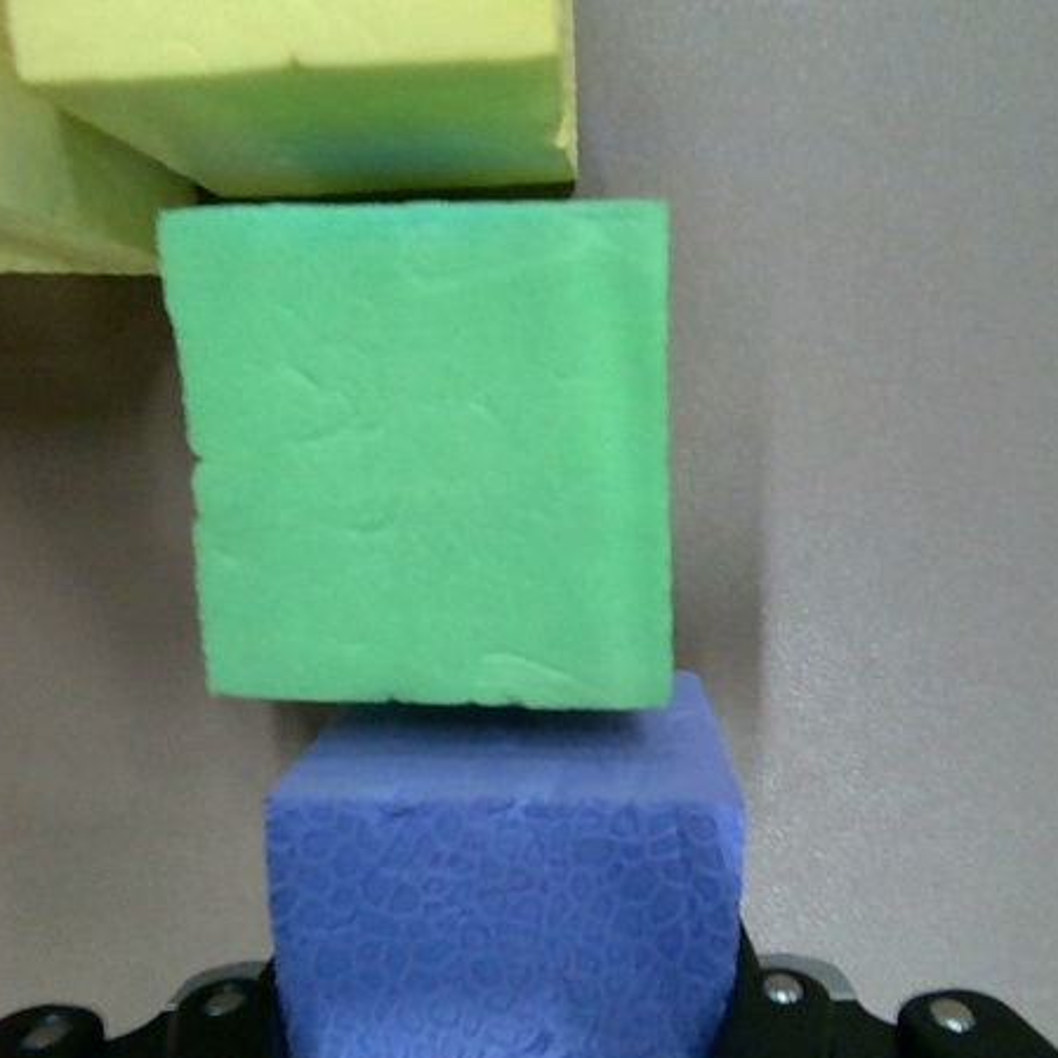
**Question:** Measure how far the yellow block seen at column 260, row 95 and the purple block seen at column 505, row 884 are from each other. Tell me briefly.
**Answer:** ~100 mm

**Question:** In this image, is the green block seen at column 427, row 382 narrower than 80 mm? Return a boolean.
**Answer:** True

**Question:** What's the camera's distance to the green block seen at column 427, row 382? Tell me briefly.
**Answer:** The depth is 109 mm.

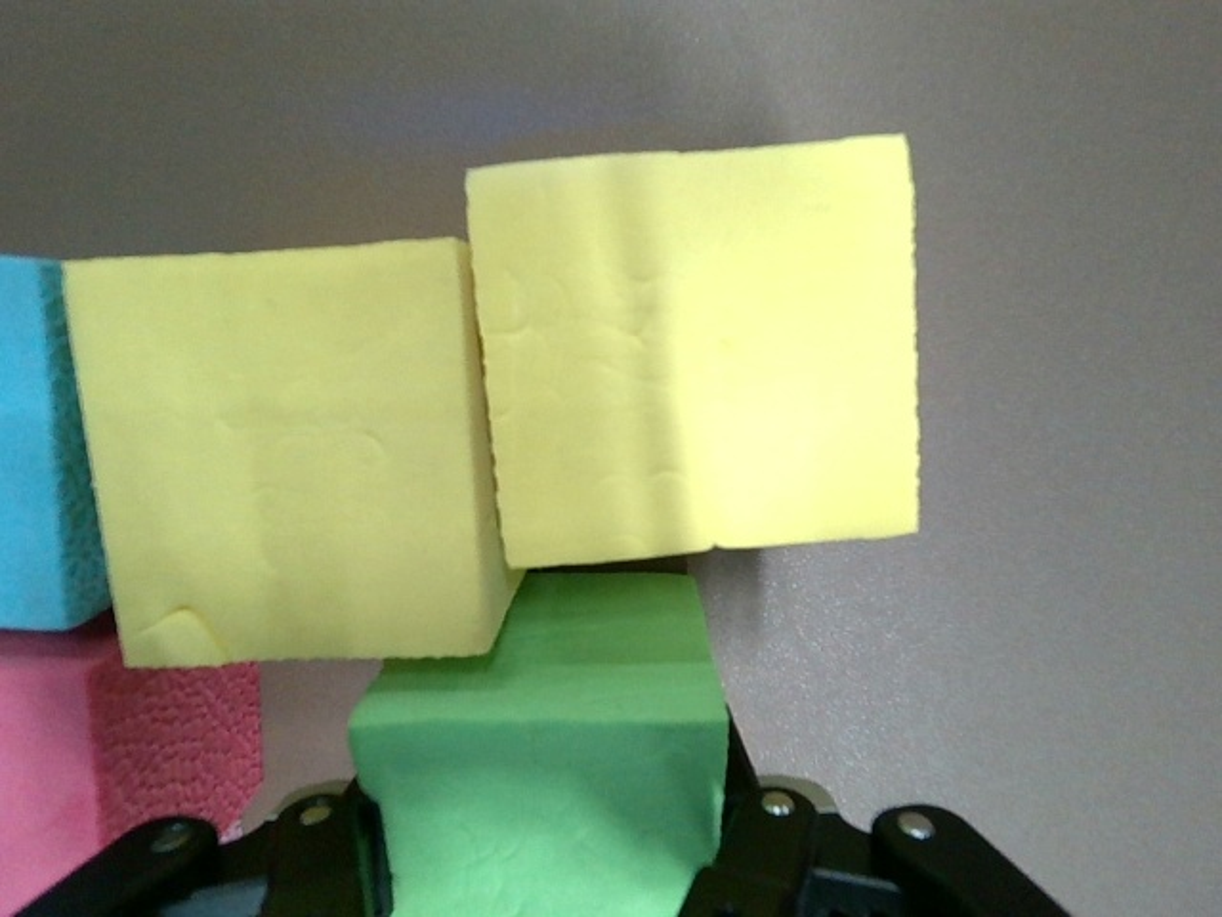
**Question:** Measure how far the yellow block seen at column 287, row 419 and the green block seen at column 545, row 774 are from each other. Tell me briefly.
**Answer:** ~66 mm

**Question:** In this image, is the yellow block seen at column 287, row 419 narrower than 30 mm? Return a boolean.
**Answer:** False

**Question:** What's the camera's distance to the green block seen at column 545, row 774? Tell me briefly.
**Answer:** The depth is 111 mm.

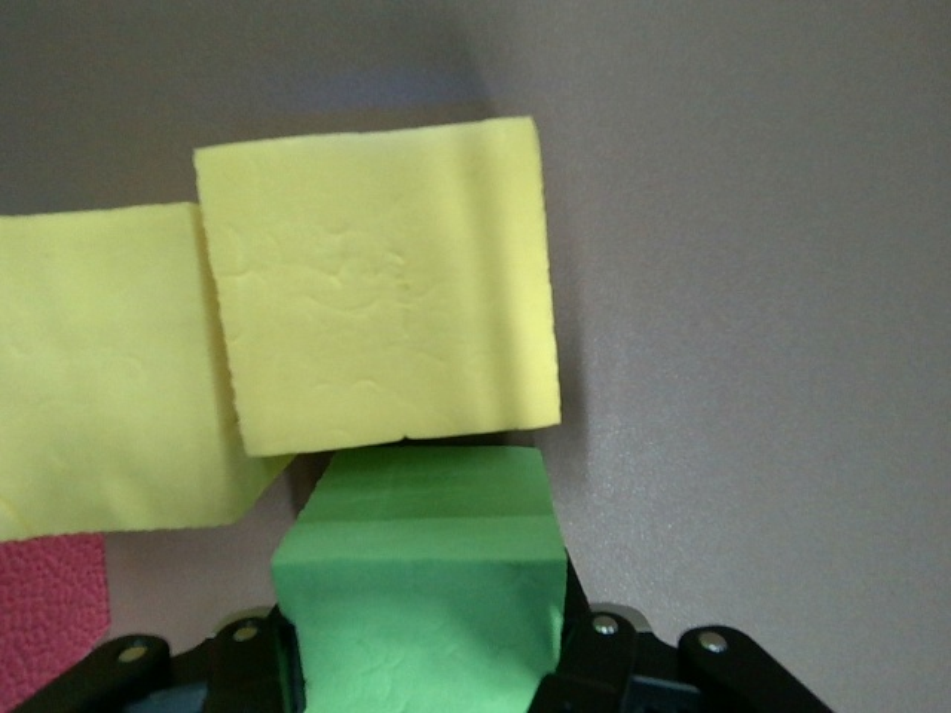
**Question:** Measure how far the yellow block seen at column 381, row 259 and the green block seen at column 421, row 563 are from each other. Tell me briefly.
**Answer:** ~57 mm

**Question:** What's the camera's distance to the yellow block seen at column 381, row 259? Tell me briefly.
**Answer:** The depth is 107 mm.

